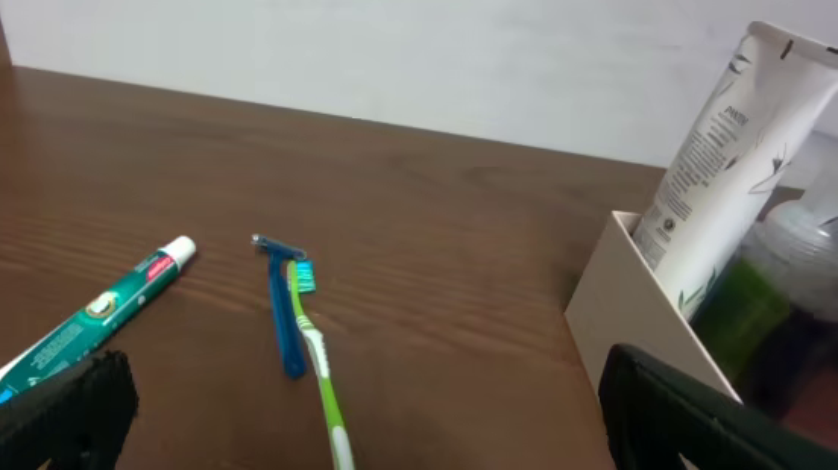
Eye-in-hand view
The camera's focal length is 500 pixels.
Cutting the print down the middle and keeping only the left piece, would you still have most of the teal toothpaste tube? yes
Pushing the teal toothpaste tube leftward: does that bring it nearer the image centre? no
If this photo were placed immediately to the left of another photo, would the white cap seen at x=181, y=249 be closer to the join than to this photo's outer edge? no
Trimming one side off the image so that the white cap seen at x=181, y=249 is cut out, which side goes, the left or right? left
